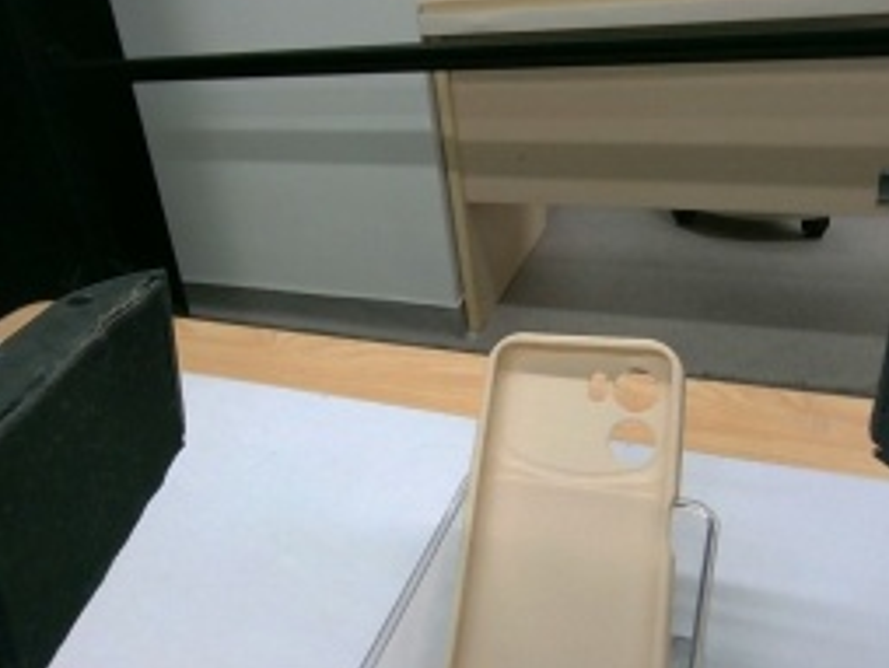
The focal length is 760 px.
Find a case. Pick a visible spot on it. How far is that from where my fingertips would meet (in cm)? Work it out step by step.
Where the fingertips would meet: at (516, 294), depth ~ 11.2 cm
Case: at (575, 515), depth ~ 29.2 cm
Ahead = object depth - fingertip depth = 29.2 - 11.2 = 18.0 cm
Right of the fingertips ~ 3.7 cm
Down from the fingertips ~ 9.6 cm
Total distance = sqrt(ahead**2 + right**2 + down**2) = sqrt(18.0**2 + 3.7**2 + 9.6**2) = 20.7 cm
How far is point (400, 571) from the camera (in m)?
0.37
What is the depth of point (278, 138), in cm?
168.1
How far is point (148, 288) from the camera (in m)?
0.09
